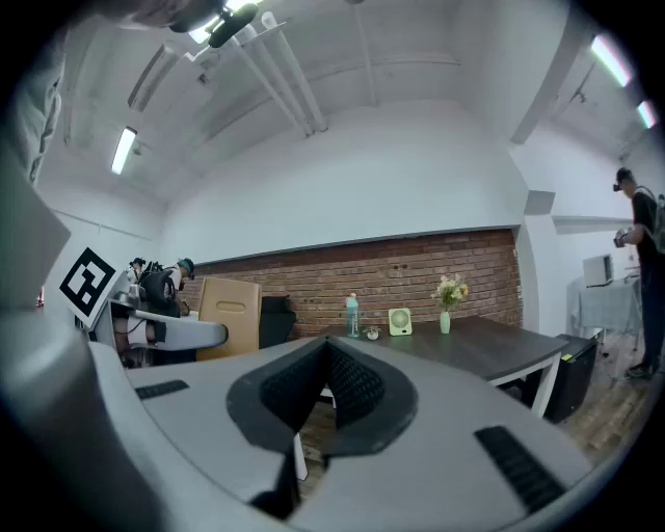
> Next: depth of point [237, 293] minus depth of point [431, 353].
-0.359 meters
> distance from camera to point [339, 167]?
1.305 meters
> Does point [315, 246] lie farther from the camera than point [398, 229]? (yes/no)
yes
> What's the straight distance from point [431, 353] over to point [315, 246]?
1.066 meters
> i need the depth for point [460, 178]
0.964 meters
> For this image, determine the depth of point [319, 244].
1.254 meters
